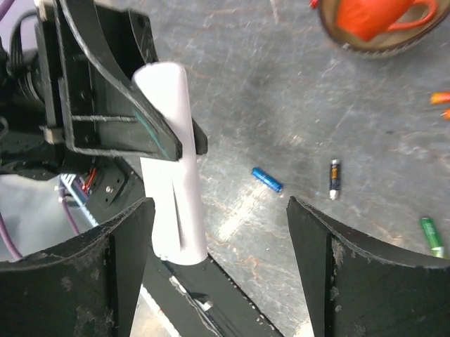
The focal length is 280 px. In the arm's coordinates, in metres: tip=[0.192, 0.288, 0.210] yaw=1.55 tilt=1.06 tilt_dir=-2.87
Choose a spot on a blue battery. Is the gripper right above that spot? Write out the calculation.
Blue battery: pixel (269, 180)
Going straight down, the gripper lands at: (295, 200)
Error right in the image ≈ -0.027 m
Error up in the image ≈ 0.023 m
Image right, in the arm's axes = (cos(yaw), sin(yaw)) = (cos(1.55), sin(1.55)) = (0.021, 1.000)
Image up, in the arm's axes = (-sin(yaw), cos(yaw)) = (-1.000, 0.021)
Move = error right * image right + error up * image up = -0.027 * (0.021, 1.000) + 0.023 * (-1.000, 0.021) = (-0.024, -0.027) m
Goal = tip + move = (0.192, 0.288) + (-0.024, -0.027) = (0.168, 0.261) m
Length of the move = sqrt((-0.024)^2 + (-0.027)^2) = 0.036 m
Lined up (within 0.02 m)? 0.036 >= 0.02, so no
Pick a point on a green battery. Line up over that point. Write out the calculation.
Green battery: pixel (432, 234)
Going straight down, the gripper lands at: (295, 200)
Error right in the image ≈ 0.127 m
Error up in the image ≈ -0.032 m
Image right, in the arm's axes = (cos(yaw), sin(yaw)) = (cos(1.55), sin(1.55)) = (0.021, 1.000)
Image up, in the arm's axes = (-sin(yaw), cos(yaw)) = (-1.000, 0.021)
Move = error right * image right + error up * image up = 0.127 * (0.021, 1.000) + (-0.032) * (-1.000, 0.021) = (0.035, 0.126) m
Goal = tip + move = (0.192, 0.288) + (0.035, 0.126) = (0.227, 0.414) m
Length of the move = sqrt(0.035^2 + 0.126^2) = 0.131 m
Lined up before moving (within 0.02 m)? 0.131 >= 0.02, so no
